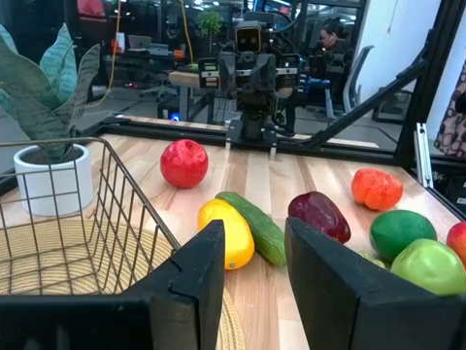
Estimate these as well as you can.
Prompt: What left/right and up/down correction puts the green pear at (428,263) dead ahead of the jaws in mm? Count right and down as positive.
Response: (+184, +123)

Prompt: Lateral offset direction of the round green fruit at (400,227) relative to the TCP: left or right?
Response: right

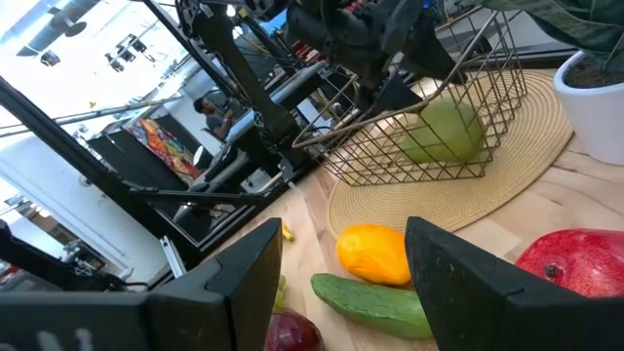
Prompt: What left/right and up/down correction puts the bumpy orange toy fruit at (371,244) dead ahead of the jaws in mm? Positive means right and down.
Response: (+44, +116)

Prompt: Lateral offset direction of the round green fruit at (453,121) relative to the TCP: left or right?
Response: right

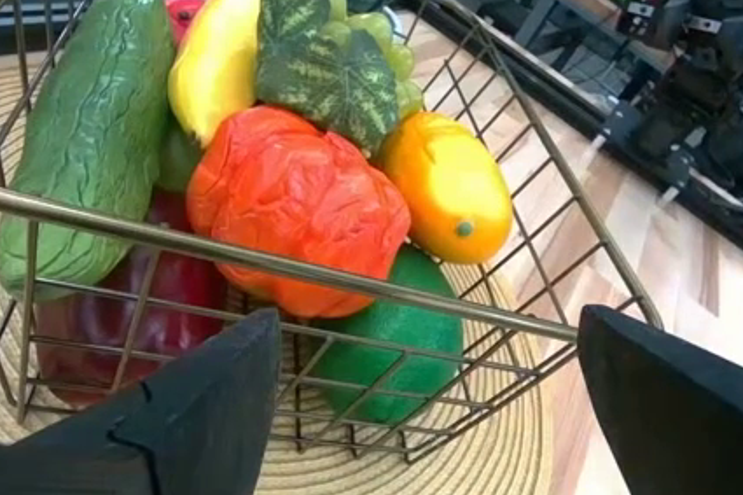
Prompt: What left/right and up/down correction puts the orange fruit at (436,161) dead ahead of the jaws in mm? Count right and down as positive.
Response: (+14, -3)

